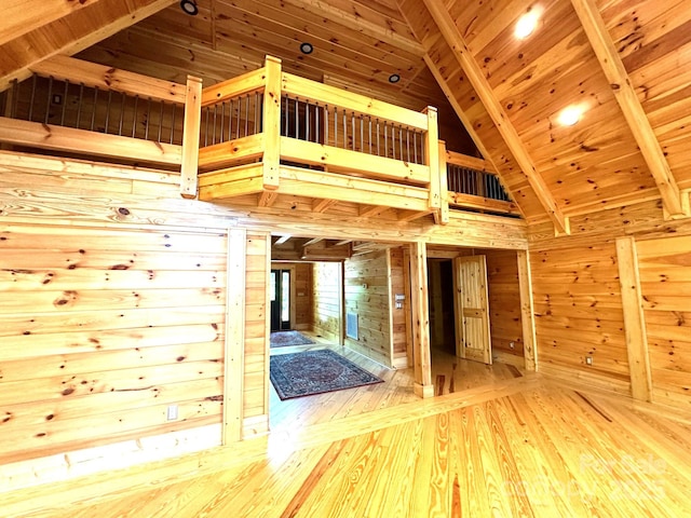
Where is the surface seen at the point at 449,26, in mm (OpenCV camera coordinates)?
(1125, -2513, 3121)

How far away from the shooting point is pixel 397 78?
13.8 ft

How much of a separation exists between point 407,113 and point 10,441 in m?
4.22

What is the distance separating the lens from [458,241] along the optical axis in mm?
3980

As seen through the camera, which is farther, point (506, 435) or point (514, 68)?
point (514, 68)

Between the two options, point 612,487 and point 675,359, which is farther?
point 675,359

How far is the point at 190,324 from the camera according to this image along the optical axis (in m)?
2.49

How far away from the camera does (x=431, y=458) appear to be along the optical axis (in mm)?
2275

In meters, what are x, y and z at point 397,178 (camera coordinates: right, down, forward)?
(0.54, -0.83, 2.98)

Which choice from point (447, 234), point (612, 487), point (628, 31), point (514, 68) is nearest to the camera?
point (612, 487)

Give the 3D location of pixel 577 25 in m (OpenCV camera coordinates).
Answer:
(2.05, -2.07, 2.56)

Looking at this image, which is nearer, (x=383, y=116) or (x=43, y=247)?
(x=43, y=247)

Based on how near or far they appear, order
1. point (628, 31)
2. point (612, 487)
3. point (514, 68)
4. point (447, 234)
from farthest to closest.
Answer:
point (447, 234) → point (514, 68) → point (628, 31) → point (612, 487)

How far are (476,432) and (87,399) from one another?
3219 millimetres

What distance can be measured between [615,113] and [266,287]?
3.83 m

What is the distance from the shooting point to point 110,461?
2.19 metres

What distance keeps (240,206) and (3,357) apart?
195 centimetres

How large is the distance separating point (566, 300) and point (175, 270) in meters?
4.88

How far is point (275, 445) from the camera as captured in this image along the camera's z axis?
249cm

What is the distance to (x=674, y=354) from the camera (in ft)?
10.1

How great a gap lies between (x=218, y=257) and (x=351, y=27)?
119 inches

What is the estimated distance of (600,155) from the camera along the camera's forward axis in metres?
3.21

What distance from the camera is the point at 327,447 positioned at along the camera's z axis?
2.45 meters
